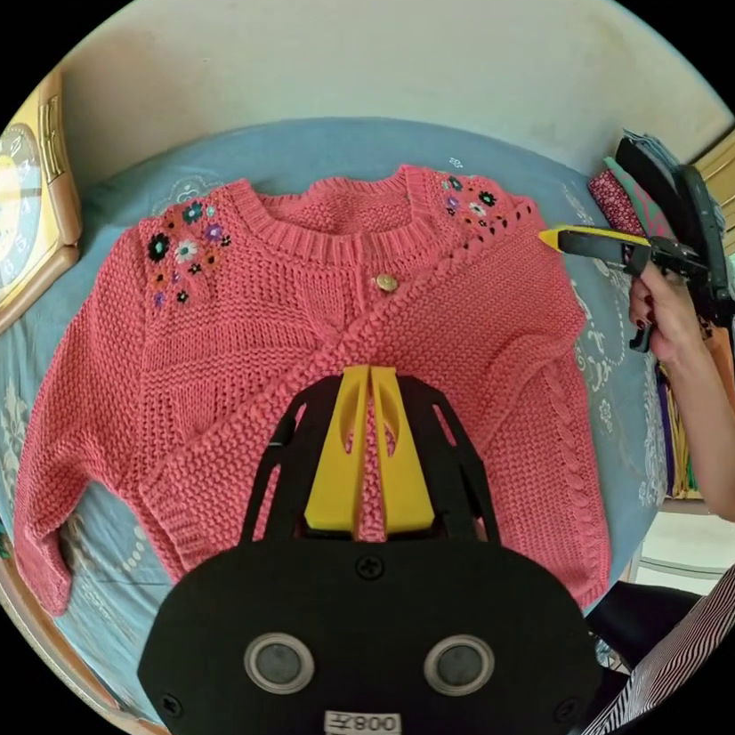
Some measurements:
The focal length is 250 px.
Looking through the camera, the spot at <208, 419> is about 0.180 meters away.
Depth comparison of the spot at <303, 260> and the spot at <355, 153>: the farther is the spot at <355, 153>.
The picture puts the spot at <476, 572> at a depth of 0.042 meters.
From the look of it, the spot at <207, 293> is 0.198 meters from the camera.
